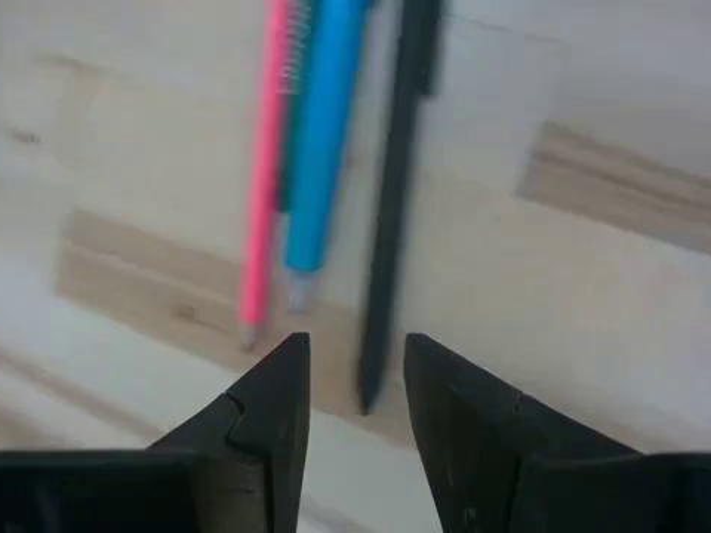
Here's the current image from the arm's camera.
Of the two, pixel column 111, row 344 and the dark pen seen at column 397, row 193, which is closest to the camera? dark pen seen at column 397, row 193
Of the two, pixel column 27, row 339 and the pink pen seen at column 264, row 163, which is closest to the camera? pink pen seen at column 264, row 163
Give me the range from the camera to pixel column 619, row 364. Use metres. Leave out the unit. 0.150
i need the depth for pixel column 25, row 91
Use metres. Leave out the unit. 0.172
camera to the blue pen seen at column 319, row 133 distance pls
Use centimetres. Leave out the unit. 14.5
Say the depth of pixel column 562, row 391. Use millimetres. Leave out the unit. 153
